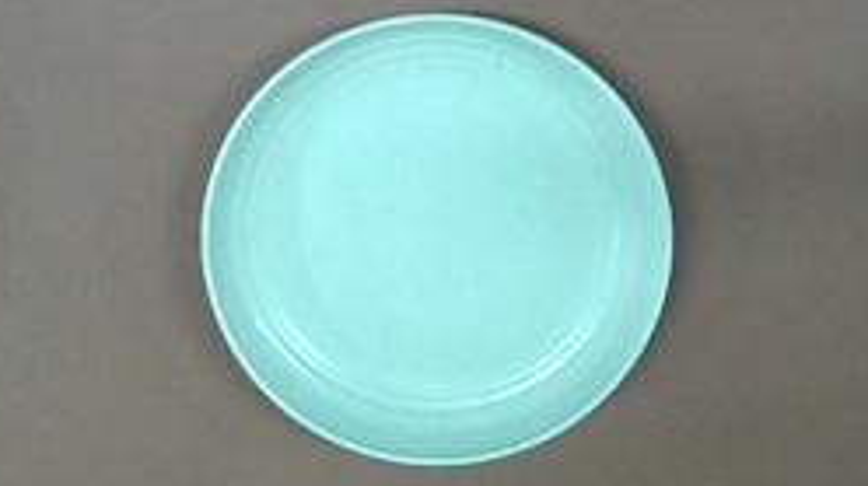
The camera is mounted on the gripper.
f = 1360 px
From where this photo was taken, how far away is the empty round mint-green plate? 59.4 centimeters.
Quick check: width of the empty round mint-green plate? My estimate is 20.1 centimeters.
